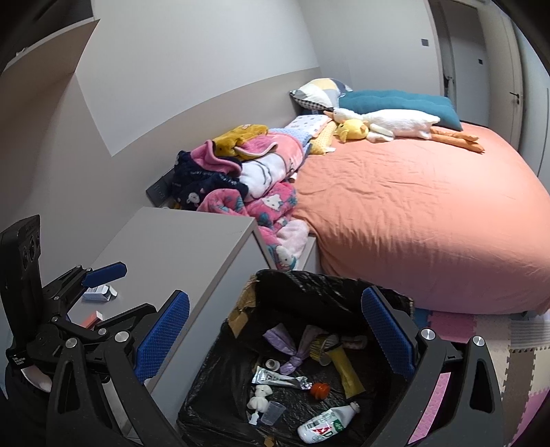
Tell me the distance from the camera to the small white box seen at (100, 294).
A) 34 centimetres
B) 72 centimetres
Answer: A) 34 centimetres
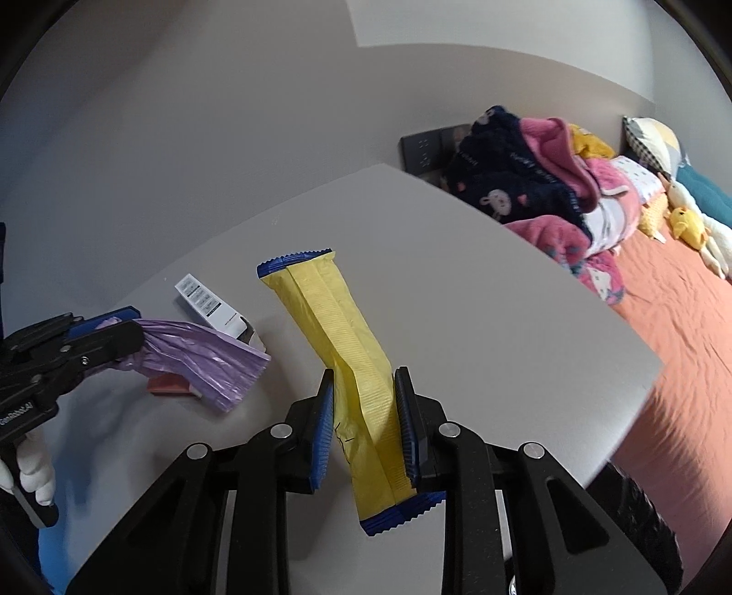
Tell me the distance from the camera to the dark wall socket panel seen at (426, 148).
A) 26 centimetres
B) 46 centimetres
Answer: B) 46 centimetres
